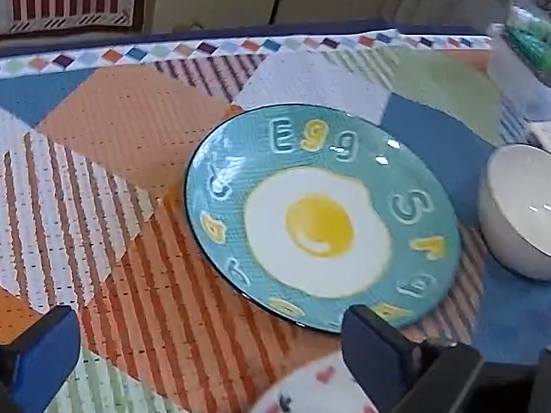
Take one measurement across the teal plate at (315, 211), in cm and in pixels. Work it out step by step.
Real span ≈ 19.6 cm
Opposite edges: (193, 157), (453, 279)
Span in the image = √((453 - 193)² + (279 - 157)²) = 287 px
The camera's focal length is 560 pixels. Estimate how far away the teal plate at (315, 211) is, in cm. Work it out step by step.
Distance from the camera = focal length · real span / span in the image = 560 · 19.6 / 287 = 38.2 cm
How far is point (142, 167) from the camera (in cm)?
40.7
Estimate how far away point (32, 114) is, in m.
0.429
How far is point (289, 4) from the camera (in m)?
1.362
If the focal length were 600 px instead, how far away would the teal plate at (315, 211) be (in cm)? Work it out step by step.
Distance from the camera = focal length · real span / span in the image = 600 · 19.6 / 287 = 41.0 cm
